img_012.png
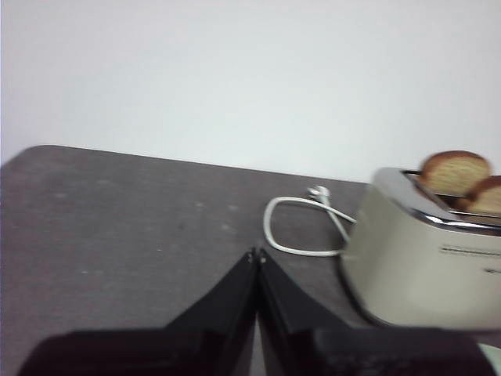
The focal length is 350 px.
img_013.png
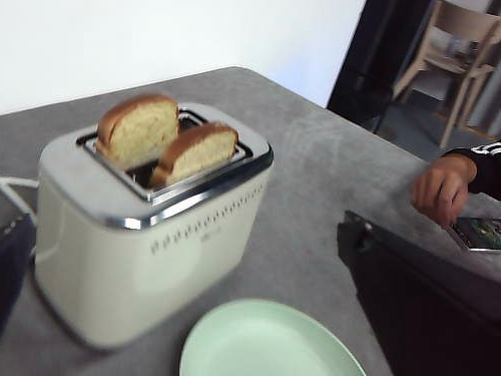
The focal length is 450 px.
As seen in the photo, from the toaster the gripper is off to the right.
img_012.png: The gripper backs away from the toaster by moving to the left.
